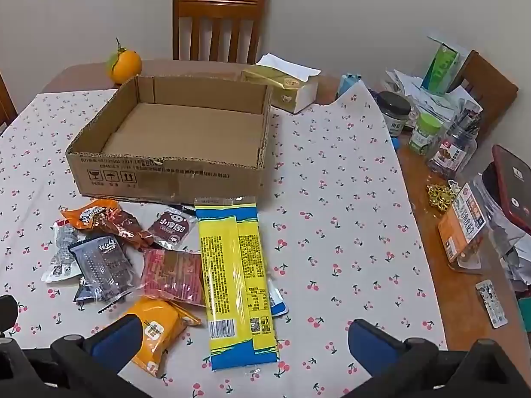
Would you say the long yellow pack is wider than 0.1 m? No.
To end up at the tissue box at pixel (291,95), should the brown cardboard box at pixel (170,140) be nudged left or right? Right.
Tell me whether the tissue box at pixel (291,95) has to head closer to the camera or farther from the camera to reach the long yellow pack. Closer.
With the brown cardboard box at pixel (170,140) as the destination, does the long yellow pack travel closer to the camera or farther from the camera? Farther.
Down or up in the picture: which way must the tissue box at pixel (291,95) go to end up at the long yellow pack? Down.
in the photo, does the long yellow pack have to go down or up to get to the brown cardboard box at pixel (170,140)? Up.
